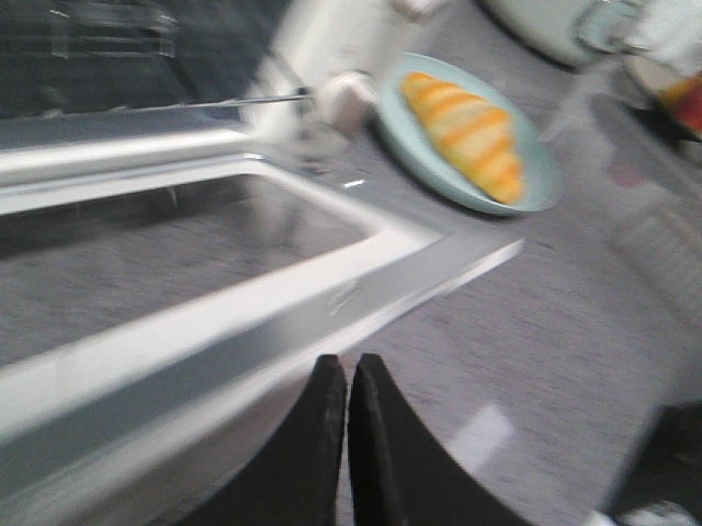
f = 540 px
Estimate how far from the lens point x=372, y=155 is.
(A) 0.268 m
(B) 0.665 m
(C) 1.048 m
(D) 0.422 m
Answer: D
Report the depth value at point x=27, y=187.
(A) 0.250 m
(B) 0.539 m
Answer: A
Estimate how far from the lens point x=485, y=400 is.
(A) 0.161 m
(B) 1.225 m
(C) 0.623 m
(D) 0.317 m
Answer: D
depth of point x=611, y=274
(A) 0.246 m
(B) 0.467 m
Answer: B
